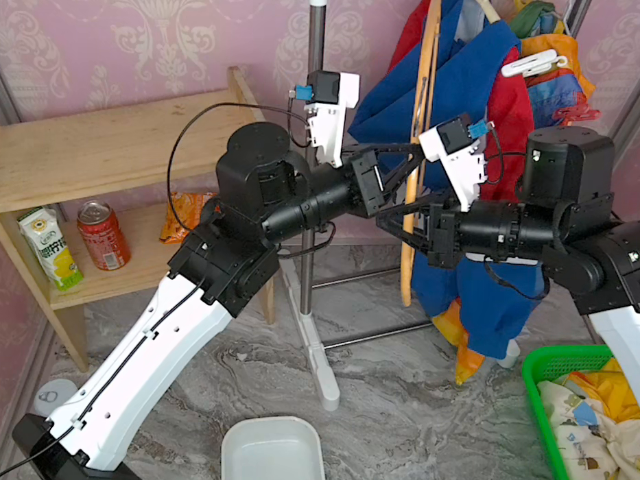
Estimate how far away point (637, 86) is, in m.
0.95
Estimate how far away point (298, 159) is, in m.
0.44
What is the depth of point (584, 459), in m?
0.82
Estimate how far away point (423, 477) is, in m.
0.88
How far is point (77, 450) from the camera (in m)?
0.43
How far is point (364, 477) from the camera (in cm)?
87.7
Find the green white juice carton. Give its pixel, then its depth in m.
(42, 227), 0.772 m
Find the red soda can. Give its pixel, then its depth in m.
(102, 232), 0.819 m
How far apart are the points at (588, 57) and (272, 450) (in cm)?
90.3
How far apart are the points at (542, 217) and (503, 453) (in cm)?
56.8
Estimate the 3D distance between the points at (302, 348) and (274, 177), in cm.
63.0
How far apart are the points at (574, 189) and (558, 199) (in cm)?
2.0
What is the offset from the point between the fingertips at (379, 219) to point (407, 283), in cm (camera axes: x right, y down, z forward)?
4.0, 7.5, 3.0
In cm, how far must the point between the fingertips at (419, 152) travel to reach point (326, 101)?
12.6
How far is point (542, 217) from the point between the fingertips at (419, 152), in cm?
14.6
